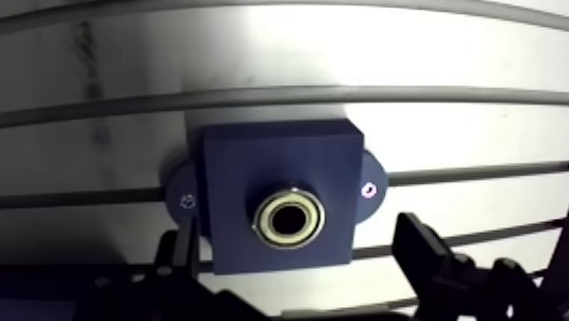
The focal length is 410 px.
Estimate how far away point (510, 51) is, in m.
0.189
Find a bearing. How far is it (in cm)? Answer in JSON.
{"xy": [288, 217], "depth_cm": 19.6}
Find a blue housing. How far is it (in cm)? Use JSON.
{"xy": [245, 166], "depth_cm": 18.8}
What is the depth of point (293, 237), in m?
0.197
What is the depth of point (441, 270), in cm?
12.1
